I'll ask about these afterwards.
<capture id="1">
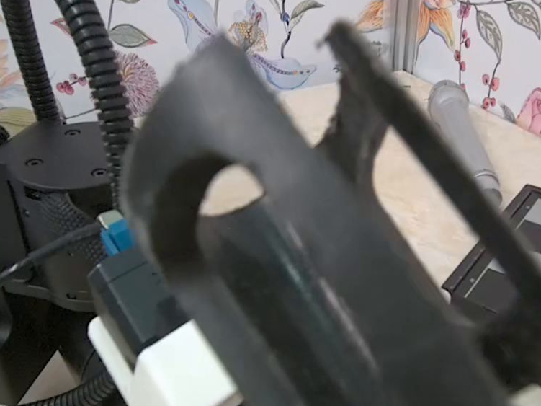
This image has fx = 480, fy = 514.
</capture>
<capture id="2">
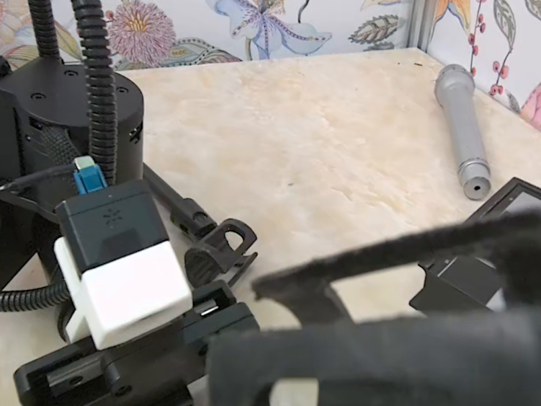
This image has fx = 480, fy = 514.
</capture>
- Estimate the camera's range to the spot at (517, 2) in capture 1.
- Relative to the camera, the spot at (517, 2) in capture 1 sits at a depth of 569 millimetres.
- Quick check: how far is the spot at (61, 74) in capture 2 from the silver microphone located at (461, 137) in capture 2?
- The distance separating the spot at (61, 74) in capture 2 and the silver microphone located at (461, 137) in capture 2 is roughly 371 millimetres.
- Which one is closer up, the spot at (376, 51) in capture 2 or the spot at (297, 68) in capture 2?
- Of the spot at (376, 51) in capture 2 and the spot at (297, 68) in capture 2, nearest the camera position is the spot at (297, 68) in capture 2.
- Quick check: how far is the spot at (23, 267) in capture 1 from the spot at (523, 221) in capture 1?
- The 3D distance between the spot at (23, 267) in capture 1 and the spot at (523, 221) in capture 1 comes to 319 millimetres.
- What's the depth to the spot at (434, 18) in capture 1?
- From the lens, the spot at (434, 18) in capture 1 is about 708 millimetres away.
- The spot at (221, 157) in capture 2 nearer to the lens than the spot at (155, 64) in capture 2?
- Yes
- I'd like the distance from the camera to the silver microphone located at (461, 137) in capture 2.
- The silver microphone located at (461, 137) in capture 2 lies at roughly 480 millimetres from the camera.
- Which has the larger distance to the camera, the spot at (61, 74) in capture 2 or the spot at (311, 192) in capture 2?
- Of the spot at (61, 74) in capture 2 and the spot at (311, 192) in capture 2, the camera is farther from the spot at (311, 192) in capture 2.
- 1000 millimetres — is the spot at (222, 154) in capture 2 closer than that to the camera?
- Yes
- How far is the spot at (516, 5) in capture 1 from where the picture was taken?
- The distance between the lens and the spot at (516, 5) in capture 1 is 573 millimetres.
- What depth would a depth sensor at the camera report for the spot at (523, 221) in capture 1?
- The estimated depth of the spot at (523, 221) in capture 1 from the camera is 343 millimetres.
